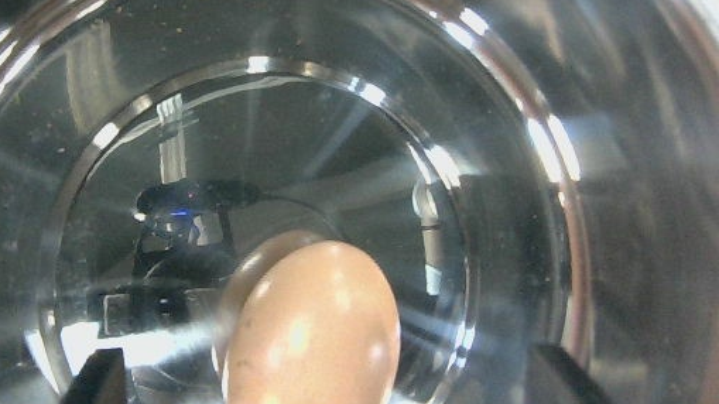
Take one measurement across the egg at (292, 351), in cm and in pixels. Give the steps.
Actual size ≈ 4.7 cm
Edge pixels: (226, 351), (399, 351)
Apparent size = 399 - 226 = 173 px
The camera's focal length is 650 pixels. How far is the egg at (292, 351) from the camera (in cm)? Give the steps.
Depth = focal length * actual size / apparent size = 650 * 4.7 / 173 = 17.7 cm
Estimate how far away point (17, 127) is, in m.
0.17
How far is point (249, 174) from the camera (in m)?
0.20
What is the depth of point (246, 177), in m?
0.20
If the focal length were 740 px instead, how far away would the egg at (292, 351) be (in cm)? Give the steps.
Depth = focal length * actual size / apparent size = 740 * 4.7 / 173 = 20.1 cm
